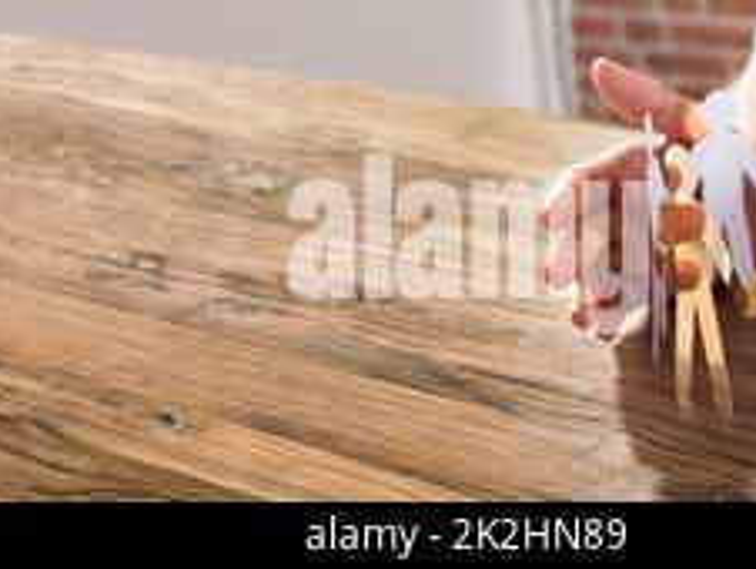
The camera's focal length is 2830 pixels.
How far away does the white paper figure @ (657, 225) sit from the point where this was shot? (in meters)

1.29 m

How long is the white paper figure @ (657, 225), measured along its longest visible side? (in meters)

0.11 m

